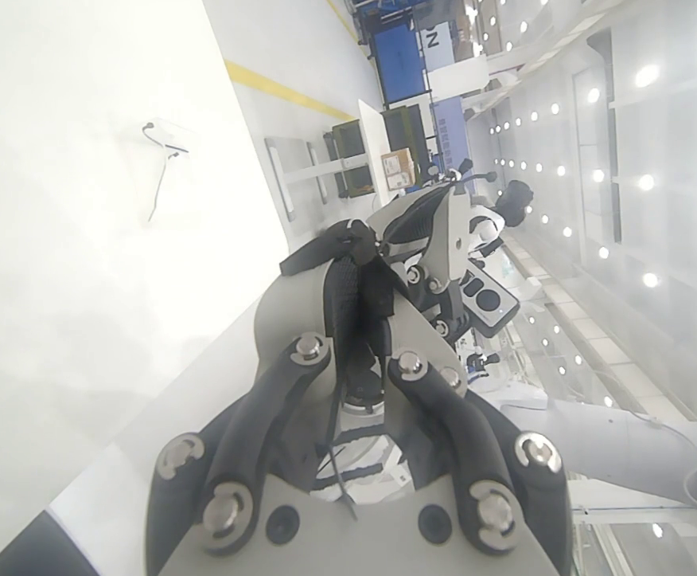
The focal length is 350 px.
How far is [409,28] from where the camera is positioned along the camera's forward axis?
530.4cm

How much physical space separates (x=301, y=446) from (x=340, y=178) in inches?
130.56

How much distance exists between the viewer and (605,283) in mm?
5714

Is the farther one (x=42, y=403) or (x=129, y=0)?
(x=129, y=0)

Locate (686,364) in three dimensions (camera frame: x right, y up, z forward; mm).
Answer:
(4565, -1023, 4570)

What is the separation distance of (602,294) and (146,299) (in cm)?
696.9

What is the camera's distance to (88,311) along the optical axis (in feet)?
0.933

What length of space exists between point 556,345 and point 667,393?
1505mm

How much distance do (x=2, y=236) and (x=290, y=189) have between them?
6.905 feet

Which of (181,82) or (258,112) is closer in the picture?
(181,82)

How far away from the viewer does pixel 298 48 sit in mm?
2783

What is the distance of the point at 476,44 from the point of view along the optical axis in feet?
18.487

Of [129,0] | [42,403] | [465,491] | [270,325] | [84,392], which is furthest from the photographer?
[129,0]

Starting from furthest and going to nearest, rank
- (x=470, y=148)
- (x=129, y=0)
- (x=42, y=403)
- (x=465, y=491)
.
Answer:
(x=470, y=148)
(x=129, y=0)
(x=42, y=403)
(x=465, y=491)

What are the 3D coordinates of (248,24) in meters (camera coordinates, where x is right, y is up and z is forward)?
(-0.591, 1.583, 2.089)

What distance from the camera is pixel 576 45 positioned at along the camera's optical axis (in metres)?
5.346

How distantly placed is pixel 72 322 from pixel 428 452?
0.290 metres

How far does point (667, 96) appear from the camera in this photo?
4.212m

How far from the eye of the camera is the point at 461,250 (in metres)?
0.178

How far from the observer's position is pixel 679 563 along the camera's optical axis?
156.35 inches

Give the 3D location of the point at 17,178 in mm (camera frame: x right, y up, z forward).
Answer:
(-224, 76, 252)

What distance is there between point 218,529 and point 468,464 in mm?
45

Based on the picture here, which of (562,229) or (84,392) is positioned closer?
(84,392)
